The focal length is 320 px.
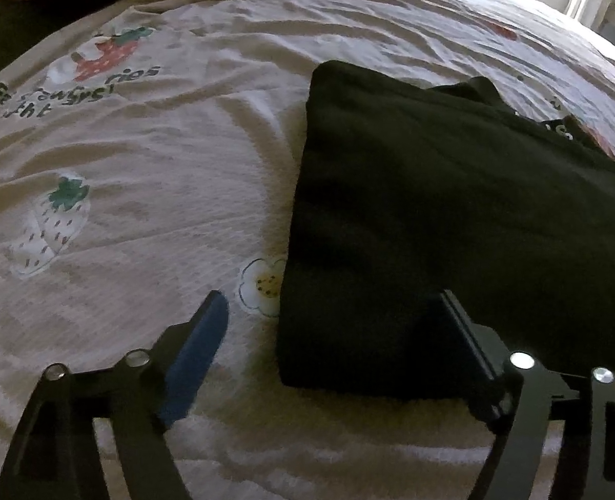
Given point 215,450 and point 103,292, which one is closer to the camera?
point 215,450

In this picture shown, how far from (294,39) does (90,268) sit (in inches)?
10.92

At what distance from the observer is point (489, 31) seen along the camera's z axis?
0.36m

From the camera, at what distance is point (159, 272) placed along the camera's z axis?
0.476 ft

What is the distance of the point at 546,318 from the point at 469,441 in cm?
6.7

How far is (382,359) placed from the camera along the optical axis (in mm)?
113

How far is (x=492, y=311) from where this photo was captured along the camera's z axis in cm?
12.0

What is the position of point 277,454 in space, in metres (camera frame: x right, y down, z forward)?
(-0.013, 0.081, 0.105)

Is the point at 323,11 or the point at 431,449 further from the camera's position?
the point at 323,11

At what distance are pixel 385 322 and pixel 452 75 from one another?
0.27 m

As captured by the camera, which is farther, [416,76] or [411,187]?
[416,76]

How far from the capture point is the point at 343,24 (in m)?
0.29

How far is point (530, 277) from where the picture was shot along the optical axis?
0.415ft

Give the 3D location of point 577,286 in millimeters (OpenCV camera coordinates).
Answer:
(141, 24, 121)

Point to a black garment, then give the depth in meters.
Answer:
(482, 223), 0.145 meters

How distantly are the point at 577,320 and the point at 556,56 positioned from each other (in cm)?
54.7

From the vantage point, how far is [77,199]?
0.16 m

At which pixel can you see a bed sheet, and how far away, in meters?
(123, 223), 0.157 meters

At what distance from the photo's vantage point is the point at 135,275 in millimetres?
142
